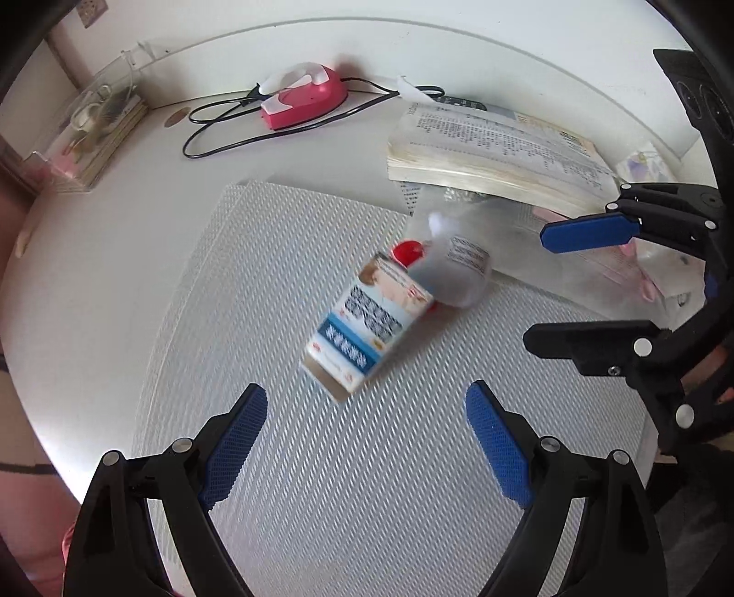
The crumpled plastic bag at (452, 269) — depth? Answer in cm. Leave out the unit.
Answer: 14.7
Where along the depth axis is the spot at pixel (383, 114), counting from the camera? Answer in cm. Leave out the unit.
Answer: 23.3
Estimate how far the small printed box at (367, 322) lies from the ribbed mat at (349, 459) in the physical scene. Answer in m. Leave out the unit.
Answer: 0.085
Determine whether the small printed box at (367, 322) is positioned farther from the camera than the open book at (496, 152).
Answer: no
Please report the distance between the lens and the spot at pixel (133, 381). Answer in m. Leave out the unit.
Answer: 0.171
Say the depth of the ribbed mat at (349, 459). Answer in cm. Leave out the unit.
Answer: 15.4
